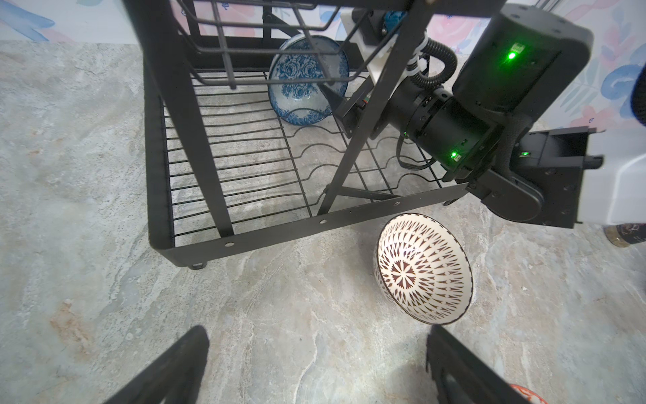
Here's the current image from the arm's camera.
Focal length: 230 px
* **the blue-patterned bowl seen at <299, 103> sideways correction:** Left by 2.5 centimeters
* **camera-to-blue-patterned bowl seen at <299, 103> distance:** 36.2 centimeters
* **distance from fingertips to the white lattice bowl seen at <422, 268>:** 24.1 centimeters
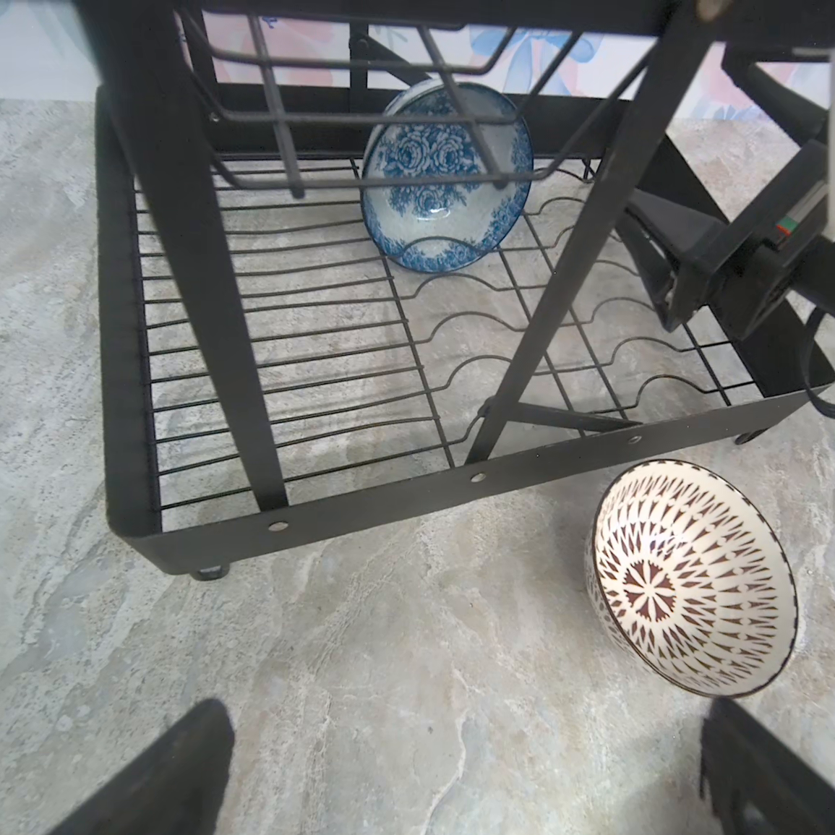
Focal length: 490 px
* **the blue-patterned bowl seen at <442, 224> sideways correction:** Left by 1.4 centimeters
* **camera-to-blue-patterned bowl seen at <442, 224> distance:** 36.8 centimeters
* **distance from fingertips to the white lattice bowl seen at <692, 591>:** 23.9 centimeters
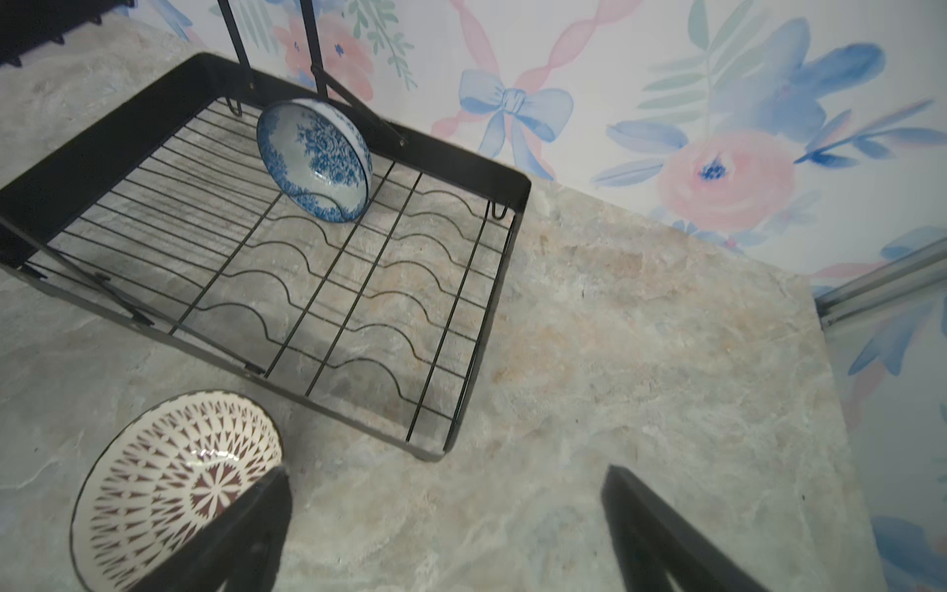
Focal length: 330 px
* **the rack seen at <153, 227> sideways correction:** Left by 30.4 centimeters
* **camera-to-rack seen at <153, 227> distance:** 34.6 centimeters
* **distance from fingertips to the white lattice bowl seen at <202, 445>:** 25.1 centimeters
